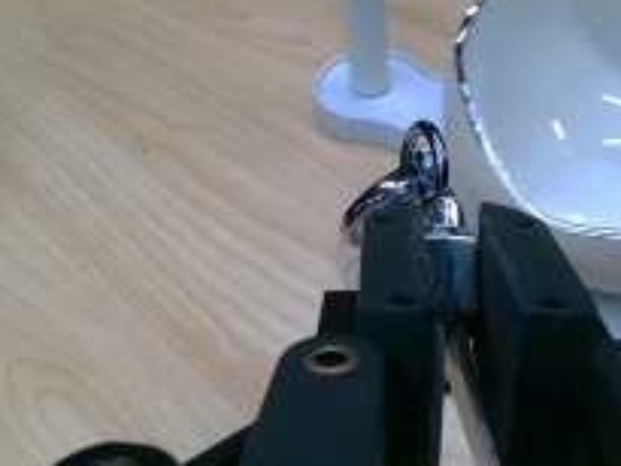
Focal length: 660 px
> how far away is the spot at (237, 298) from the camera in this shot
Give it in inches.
~11in
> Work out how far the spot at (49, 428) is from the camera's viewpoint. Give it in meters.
~0.25m
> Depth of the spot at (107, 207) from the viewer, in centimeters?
~33cm
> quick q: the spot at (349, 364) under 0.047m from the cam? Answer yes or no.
no
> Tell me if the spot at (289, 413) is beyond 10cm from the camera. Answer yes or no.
no
